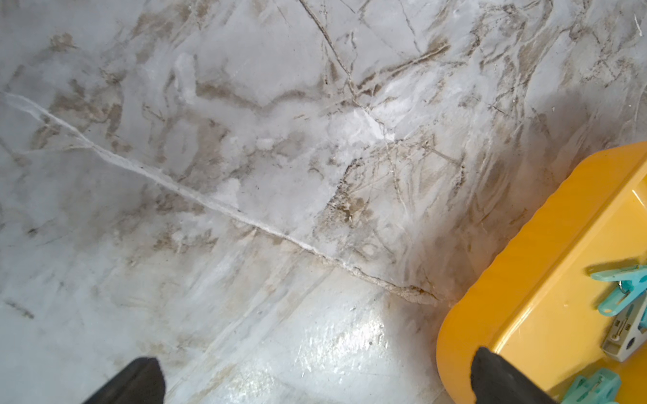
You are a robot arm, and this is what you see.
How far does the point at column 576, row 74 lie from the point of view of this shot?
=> 10.3in
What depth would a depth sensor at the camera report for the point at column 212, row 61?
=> 8.0in
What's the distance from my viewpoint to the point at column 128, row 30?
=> 7.6in
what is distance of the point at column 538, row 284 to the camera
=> 7.4in
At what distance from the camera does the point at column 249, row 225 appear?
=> 8.3in
